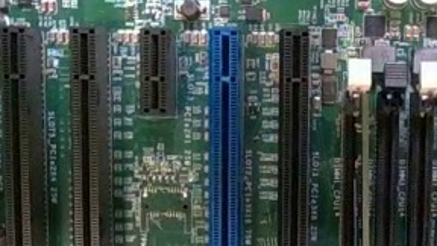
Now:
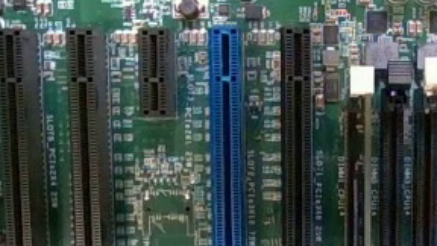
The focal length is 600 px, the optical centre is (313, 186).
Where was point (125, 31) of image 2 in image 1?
[127, 30]
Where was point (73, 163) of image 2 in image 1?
[73, 159]
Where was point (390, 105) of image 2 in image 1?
[386, 108]
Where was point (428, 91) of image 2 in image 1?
[424, 95]
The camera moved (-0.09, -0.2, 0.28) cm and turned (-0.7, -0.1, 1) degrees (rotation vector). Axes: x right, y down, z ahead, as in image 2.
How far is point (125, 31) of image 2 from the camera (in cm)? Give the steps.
Match in image 1: (127, 30)
Lens distortion: small
With the camera's turn undone = (127, 30) rotated by (0.7, 0.1, -1) degrees = (125, 26)
Shift in y = 26 - 31 = -5 px, too small to triangulate
Depth by eye ≈ 17.6 cm
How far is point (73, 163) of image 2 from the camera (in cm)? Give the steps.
Match in image 1: (73, 159)
Lens distortion: small
With the camera's turn undone = (73, 159) rotated by (0.7, 0.1, -1) degrees = (74, 156)
Shift in y = 156 - 163 = -7 px, too small to triangulate
Depth by eye ≈ 17.2 cm
